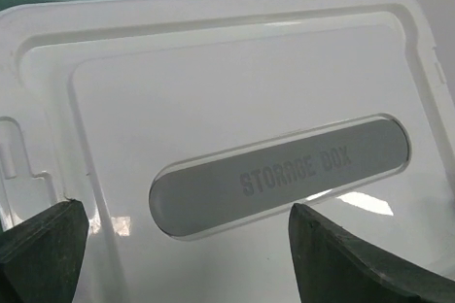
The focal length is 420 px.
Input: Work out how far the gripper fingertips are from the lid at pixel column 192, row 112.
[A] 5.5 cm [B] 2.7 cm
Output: [A] 5.5 cm
